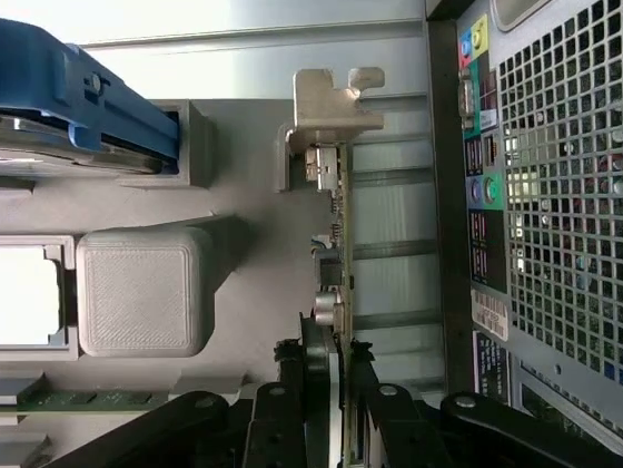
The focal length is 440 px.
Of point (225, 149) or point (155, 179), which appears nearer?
point (155, 179)

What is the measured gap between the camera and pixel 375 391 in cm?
10.9

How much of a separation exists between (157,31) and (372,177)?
0.140m

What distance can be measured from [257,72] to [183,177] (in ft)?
0.260

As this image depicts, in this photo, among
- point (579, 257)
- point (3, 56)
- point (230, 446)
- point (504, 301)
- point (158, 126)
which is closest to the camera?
point (3, 56)

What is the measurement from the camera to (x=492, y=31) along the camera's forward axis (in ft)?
0.611

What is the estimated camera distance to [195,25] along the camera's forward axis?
0.759ft

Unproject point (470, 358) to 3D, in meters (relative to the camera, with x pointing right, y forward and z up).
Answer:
(0.084, 0.235, -0.066)

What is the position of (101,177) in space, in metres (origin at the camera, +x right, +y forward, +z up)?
(-0.112, 0.229, 0.030)

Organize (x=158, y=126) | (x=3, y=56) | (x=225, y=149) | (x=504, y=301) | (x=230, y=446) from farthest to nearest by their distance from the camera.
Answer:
(x=225, y=149)
(x=504, y=301)
(x=158, y=126)
(x=230, y=446)
(x=3, y=56)

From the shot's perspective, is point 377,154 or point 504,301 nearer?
point 504,301

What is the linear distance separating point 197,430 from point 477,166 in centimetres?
17.5

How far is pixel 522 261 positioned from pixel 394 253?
2.99 inches

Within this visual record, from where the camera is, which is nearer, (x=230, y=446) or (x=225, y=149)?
(x=230, y=446)

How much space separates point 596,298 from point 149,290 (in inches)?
5.14

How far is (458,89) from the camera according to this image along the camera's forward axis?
0.218 m

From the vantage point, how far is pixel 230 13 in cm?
23.1

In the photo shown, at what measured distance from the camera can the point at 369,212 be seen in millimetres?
243

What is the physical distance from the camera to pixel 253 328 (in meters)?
0.240

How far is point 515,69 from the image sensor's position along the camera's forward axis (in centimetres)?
17.0

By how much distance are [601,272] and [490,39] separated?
0.111 metres

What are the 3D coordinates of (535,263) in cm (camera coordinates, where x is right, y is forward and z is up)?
(8.6, 17.0, -1.1)

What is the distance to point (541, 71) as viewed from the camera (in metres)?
0.154
